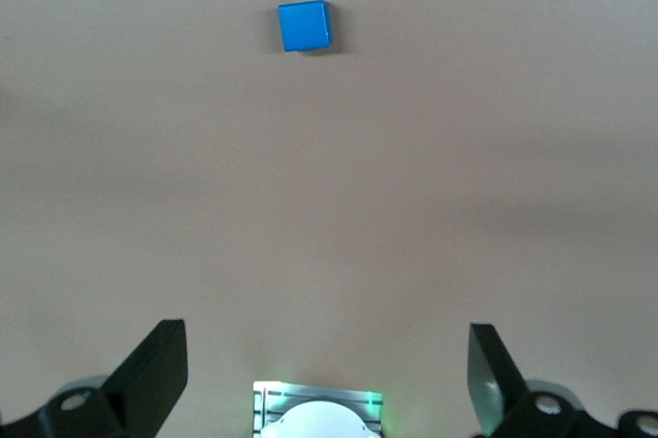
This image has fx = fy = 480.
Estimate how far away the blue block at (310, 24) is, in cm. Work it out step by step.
Actual span ≈ 5.1 cm
Edges: (282, 29), (329, 22)
Span in the image = √((329 - 282)² + (29 - 22)²) = 48 px
Distance from the camera = focal length × actual span / span in the image = 480 × 5.1 / 48 = 51.0 cm
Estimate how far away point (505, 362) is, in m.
0.12
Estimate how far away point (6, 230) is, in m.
0.66
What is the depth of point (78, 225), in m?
0.65
